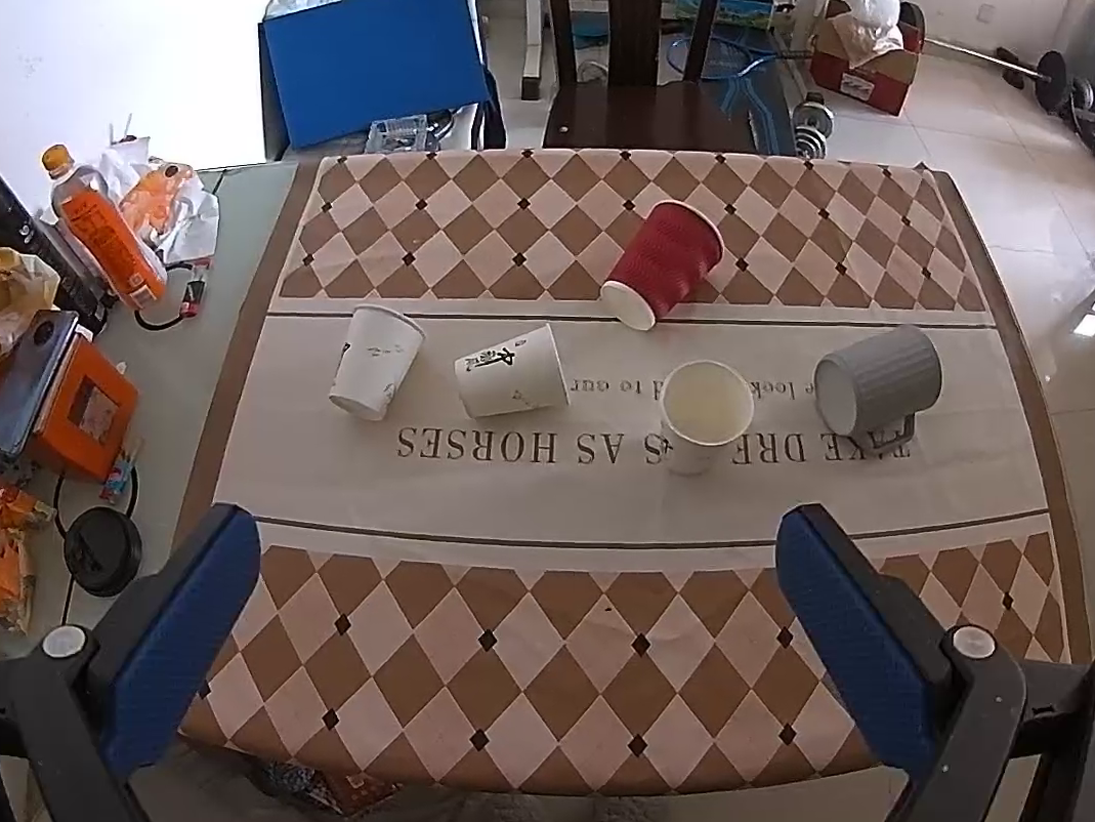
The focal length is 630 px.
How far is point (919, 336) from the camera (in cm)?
49.3
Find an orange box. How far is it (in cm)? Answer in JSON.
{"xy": [84, 413], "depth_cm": 51.8}
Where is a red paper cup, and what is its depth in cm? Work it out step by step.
Pixel: (662, 263)
Opposite edges: (615, 318), (702, 216)
Span in the image = √((702 − 615)² + (318 − 216)²) = 134 px
Actual span ≈ 13.2 cm
Distance from the camera = focal length × actual span ÷ span in the image = 630 × 13.2 ÷ 134 = 62.1 cm
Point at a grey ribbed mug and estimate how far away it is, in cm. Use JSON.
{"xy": [878, 389], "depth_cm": 47.8}
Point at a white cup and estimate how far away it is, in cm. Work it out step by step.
Pixel: (376, 361)
Opposite edges: (347, 410), (395, 313)
Span in the image = √((395 − 347)² + (410 − 313)²) = 108 px
Actual span ≈ 9.8 cm
Distance from the camera = focal length × actual span ÷ span in the image = 630 × 9.8 ÷ 108 = 57.2 cm
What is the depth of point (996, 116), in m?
1.97
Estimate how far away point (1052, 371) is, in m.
1.30
